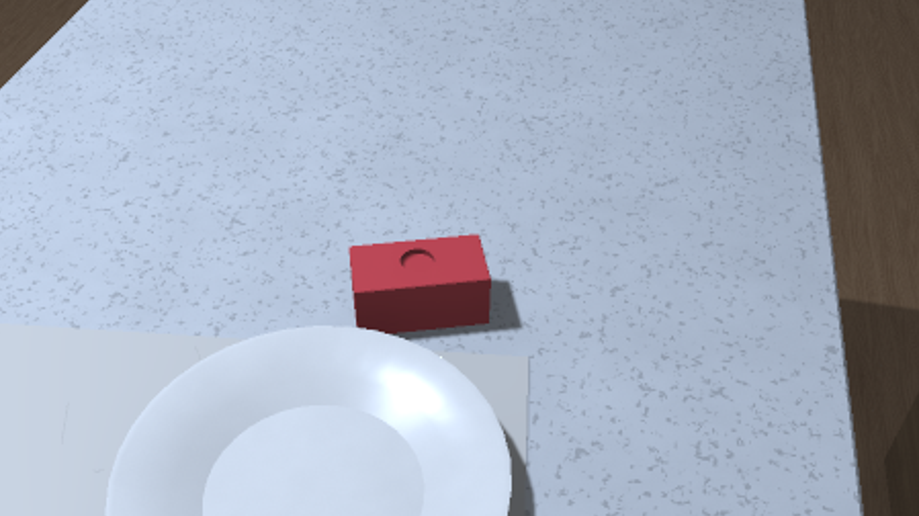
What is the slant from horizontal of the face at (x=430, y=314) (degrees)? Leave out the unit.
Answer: 90
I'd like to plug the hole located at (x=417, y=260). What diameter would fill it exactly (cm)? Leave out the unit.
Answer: 2
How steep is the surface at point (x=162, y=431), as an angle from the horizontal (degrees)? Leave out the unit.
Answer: 24
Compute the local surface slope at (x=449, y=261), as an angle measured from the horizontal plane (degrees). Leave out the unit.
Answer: 0
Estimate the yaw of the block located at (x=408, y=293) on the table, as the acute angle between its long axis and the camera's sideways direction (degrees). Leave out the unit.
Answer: 9
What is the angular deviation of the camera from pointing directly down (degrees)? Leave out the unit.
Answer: 48
